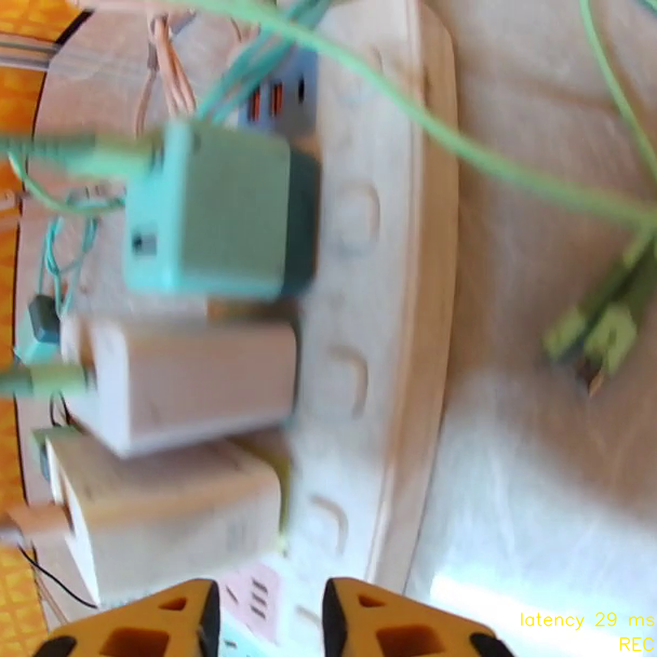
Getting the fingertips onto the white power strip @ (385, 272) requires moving 1.0 inches to the right, 2.1 inches up and 1.8 inches forward.
